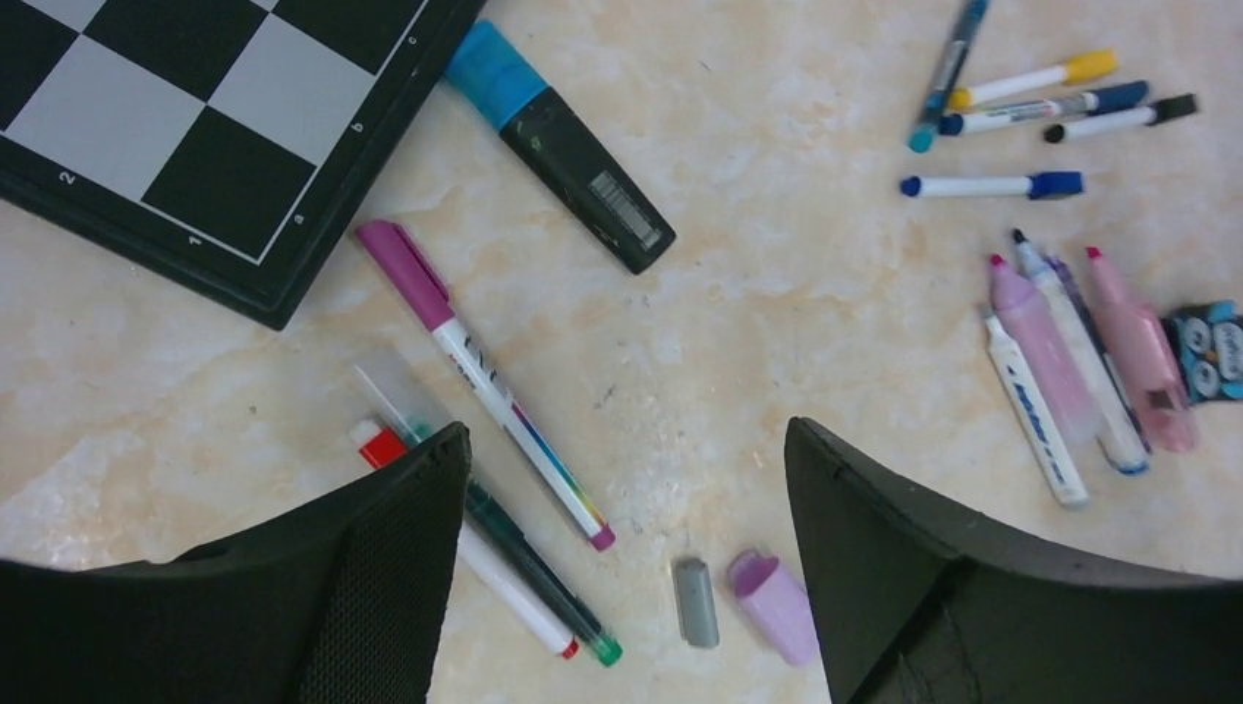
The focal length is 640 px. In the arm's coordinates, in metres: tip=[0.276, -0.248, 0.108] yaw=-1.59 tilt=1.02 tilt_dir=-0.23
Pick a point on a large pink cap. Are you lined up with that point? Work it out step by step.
Large pink cap: at (386, 241)
Where the gripper would land if lowered straight down: (550, 431)
Offset right in the image ≈ -0.060 m
Offset up in the image ≈ 0.064 m
Image right, in the arm's axes = (cos(yaw), sin(yaw)) = (cos(-1.59), sin(-1.59)) = (-0.019, -1.000)
Image up, in the arm's axes = (-sin(yaw), cos(yaw)) = (1.000, -0.019)
Move = offset right · image right + offset up · image up = -0.060 · (-0.019, -1.000) + 0.064 · (1.000, -0.019) = (0.065, 0.059) m
Goal = tip + move = (0.276, -0.248) + (0.065, 0.059) = (0.341, -0.189) m
Distance to move = √(0.065² + 0.059²) = 0.088 m
Lined up (within 0.02 m)? 0.088 ≥ 0.02, so no
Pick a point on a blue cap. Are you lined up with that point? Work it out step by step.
Blue cap: at (490, 72)
Where the gripper would land if lowered straight down: (550, 431)
Offset right in the image ≈ -0.028 m
Offset up in the image ≈ 0.125 m
Image right, in the arm's axes = (cos(yaw), sin(yaw)) = (cos(-1.59), sin(-1.59)) = (-0.019, -1.000)
Image up, in the arm's axes = (-sin(yaw), cos(yaw)) = (1.000, -0.019)
Move = offset right · image right + offset up · image up = -0.028 · (-0.019, -1.000) + 0.125 · (1.000, -0.019) = (0.126, 0.026) m
Goal = tip + move = (0.276, -0.248) + (0.126, 0.026) = (0.402, -0.222) m
Distance to move = √(0.126² + 0.026²) = 0.129 m
Lined up (within 0.02 m)? 0.129 ≥ 0.02, so no
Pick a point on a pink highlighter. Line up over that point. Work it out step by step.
Pink highlighter: at (1125, 316)
Where the gripper would land if lowered straight down: (550, 431)
Offset right in the image ≈ 0.283 m
Offset up in the image ≈ 0.056 m
Image right, in the arm's axes = (cos(yaw), sin(yaw)) = (cos(-1.59), sin(-1.59)) = (-0.019, -1.000)
Image up, in the arm's axes = (-sin(yaw), cos(yaw)) = (1.000, -0.019)
Move = offset right · image right + offset up · image up = 0.283 · (-0.019, -1.000) + 0.056 · (1.000, -0.019) = (0.051, -0.284) m
Goal = tip + move = (0.276, -0.248) + (0.051, -0.284) = (0.327, -0.532) m
Distance to move = √(0.051² + (-0.284)²) = 0.289 m
Lined up to begin with (within 0.02 m)? 0.289 ≥ 0.02, so no
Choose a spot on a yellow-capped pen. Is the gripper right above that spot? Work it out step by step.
Yellow-capped pen: at (1094, 65)
Where the gripper would land if lowered straight down: (550, 431)
Offset right in the image ≈ 0.276 m
Offset up in the image ≈ 0.188 m
Image right, in the arm's axes = (cos(yaw), sin(yaw)) = (cos(-1.59), sin(-1.59)) = (-0.019, -1.000)
Image up, in the arm's axes = (-sin(yaw), cos(yaw)) = (1.000, -0.019)
Move = offset right · image right + offset up · image up = 0.276 · (-0.019, -1.000) + 0.188 · (1.000, -0.019) = (0.183, -0.280) m
Goal = tip + move = (0.276, -0.248) + (0.183, -0.280) = (0.459, -0.528) m
Distance to move = √(0.183² + (-0.280)²) = 0.334 m
Lined up (within 0.02 m)? 0.334 ≥ 0.02, so no
